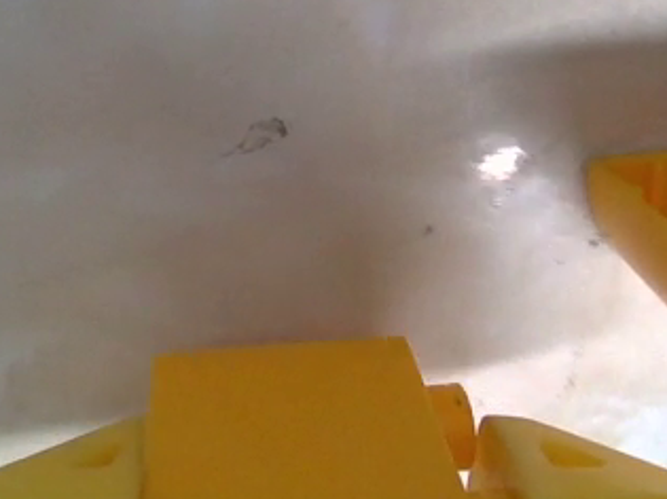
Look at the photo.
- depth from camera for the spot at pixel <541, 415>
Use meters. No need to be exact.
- Its depth is about 0.11 m.
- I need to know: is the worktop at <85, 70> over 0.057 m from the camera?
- yes
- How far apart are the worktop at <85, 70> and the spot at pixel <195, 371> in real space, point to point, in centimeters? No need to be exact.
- Roughly 3 cm in a straight line.
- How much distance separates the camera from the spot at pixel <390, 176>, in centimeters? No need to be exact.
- 9 cm or so.
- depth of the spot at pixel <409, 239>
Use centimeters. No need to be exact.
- Approximately 10 cm.
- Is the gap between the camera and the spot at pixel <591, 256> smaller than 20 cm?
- yes
